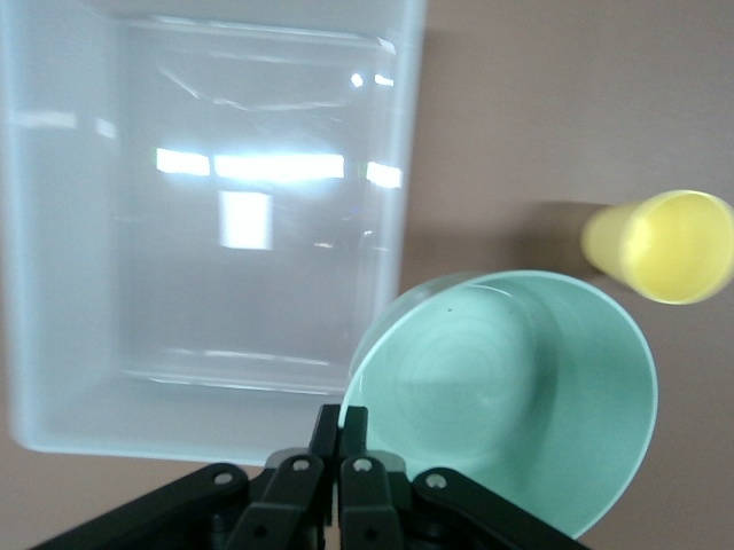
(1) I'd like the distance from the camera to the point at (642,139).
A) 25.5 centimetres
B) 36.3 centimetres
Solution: B
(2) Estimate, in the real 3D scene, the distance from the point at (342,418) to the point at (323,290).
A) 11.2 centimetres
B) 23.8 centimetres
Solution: B
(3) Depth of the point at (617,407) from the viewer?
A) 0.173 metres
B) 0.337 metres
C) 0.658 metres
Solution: A
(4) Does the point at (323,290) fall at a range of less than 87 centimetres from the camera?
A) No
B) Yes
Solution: B
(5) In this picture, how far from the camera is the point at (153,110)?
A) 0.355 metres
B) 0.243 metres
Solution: A
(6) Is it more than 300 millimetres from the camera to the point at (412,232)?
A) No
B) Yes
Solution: B
